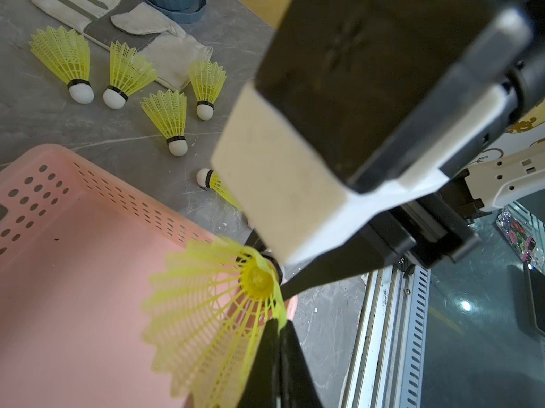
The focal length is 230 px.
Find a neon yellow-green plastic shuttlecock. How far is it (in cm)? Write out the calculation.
Position in the image: (207, 75)
Endpoints: (194, 91), (223, 85)
Apparent span = √((223 - 194)² + (91 - 85)²) = 30 px
Physical span ≈ 4.8 cm
Depth = focal length × physical span / apparent span = 230 × 4.8 / 30 = 36.8 cm
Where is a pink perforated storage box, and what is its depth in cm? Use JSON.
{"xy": [45, 290], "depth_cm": 24.1}
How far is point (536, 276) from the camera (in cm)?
58.3
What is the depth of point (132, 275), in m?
0.275
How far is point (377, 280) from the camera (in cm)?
41.0
